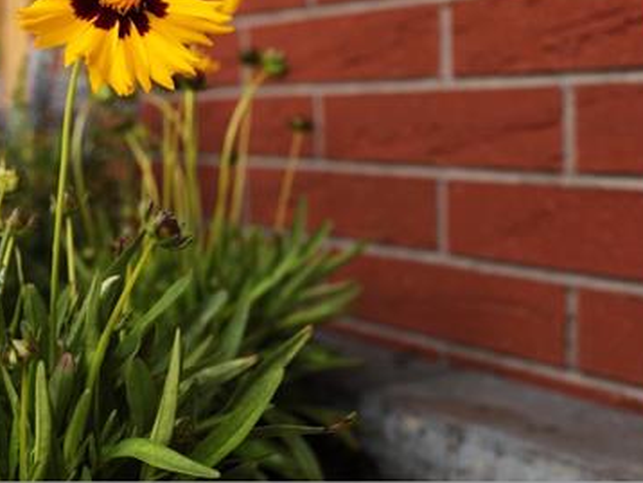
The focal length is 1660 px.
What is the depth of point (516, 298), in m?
1.489
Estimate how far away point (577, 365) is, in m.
1.452
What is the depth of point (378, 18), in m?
1.552
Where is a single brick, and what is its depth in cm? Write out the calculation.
Location: (449, 128)
Edges: (325, 128), (561, 130)
Span in the image = sqrt((561 - 325)^2 + (130 - 128)^2) = 236 px
True span ≈ 21.3 cm
Distance = focal length * true span / span in the image = 1660 * 21.3 / 236 = 149.8 cm
